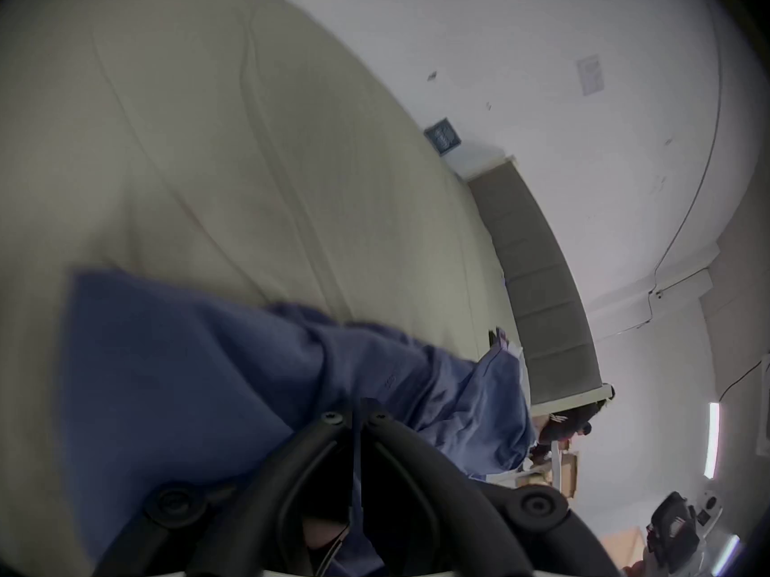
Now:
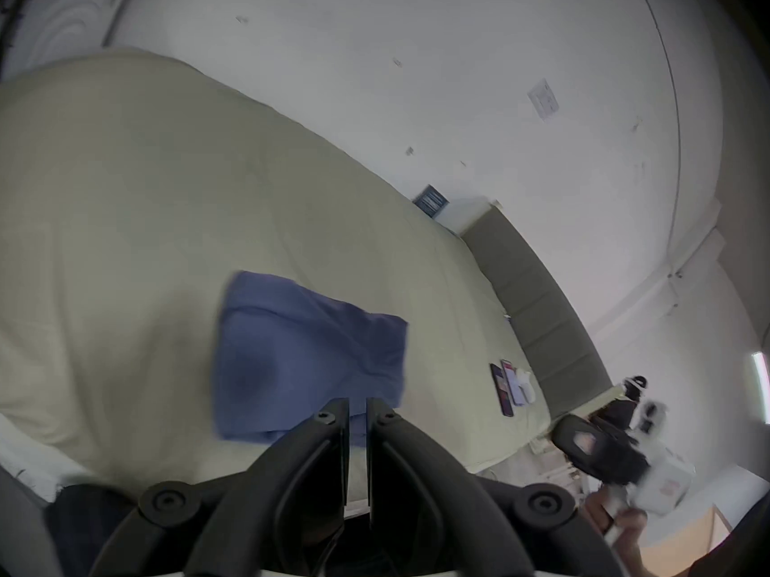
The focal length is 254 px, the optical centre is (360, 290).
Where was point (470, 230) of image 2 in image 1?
[478, 179]
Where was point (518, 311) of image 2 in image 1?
[518, 278]
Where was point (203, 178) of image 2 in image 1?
out of view
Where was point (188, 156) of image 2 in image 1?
out of view
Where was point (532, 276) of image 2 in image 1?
[540, 244]
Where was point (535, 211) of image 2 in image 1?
[547, 181]
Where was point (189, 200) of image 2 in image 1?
out of view
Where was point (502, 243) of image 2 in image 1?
[512, 201]
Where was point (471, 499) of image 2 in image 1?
on the gripper
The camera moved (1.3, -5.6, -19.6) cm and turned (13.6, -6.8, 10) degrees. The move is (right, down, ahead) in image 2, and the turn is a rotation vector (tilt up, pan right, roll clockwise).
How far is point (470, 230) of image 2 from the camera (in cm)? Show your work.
Same point in image 1: (478, 179)
Lens distortion: too large to triangulate
Depth ≈ 140.5 cm
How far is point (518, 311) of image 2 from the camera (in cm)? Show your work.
Same point in image 1: (518, 278)
Lens distortion: too large to triangulate
Depth ≈ 100.3 cm
